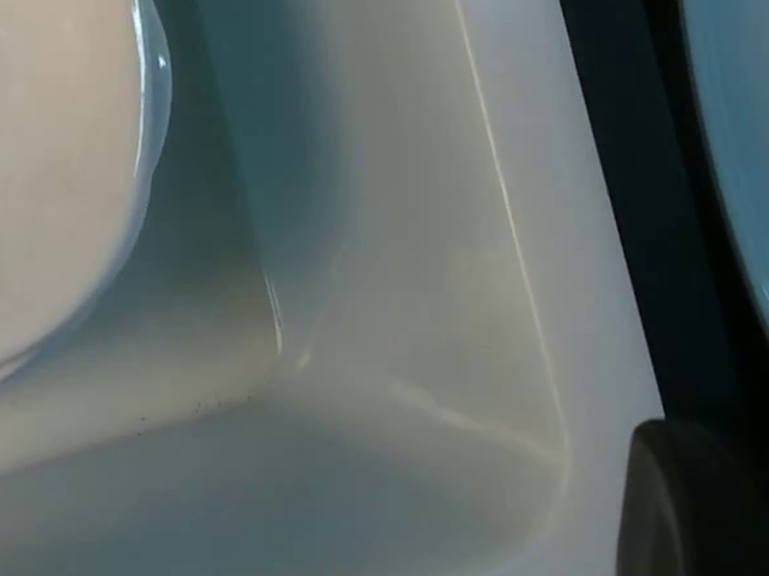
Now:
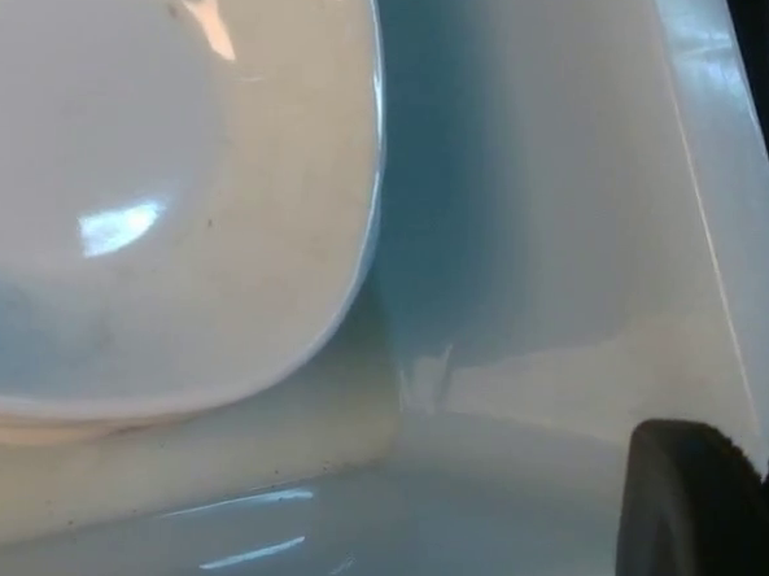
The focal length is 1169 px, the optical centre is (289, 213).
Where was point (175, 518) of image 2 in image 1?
[35, 478]
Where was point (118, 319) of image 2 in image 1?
out of view
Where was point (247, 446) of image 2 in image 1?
[111, 396]
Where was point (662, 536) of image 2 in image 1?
on the gripper
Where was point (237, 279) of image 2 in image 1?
out of view
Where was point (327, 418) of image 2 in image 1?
[199, 359]
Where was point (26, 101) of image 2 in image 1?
out of view
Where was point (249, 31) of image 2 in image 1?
out of view
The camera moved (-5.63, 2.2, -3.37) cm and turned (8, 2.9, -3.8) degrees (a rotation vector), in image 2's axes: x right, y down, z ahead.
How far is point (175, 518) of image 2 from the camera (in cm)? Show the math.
In image 1: (35, 478)
Lens distortion: small
Corrected for the turn = (35, 478) rotated by (-8, -2.9, 3.8) degrees = (-64, 640)
Parallax in x = -64 - 175 = -239 px
Pixels from centre = -64 - 289 = -353 px
Depth = (focal length × move right - pixels from centre × move ahead) / parallax = (1169 × (-5.63) - (-353) × (-3.37)) / (-239) = (-6581.47 - 1189.61) / (-239) = -7771.08 / (-239) = 32.5 cm
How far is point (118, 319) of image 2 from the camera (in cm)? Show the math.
In image 1: out of view, so can't triangulate
Depth ≈ 23.4 cm
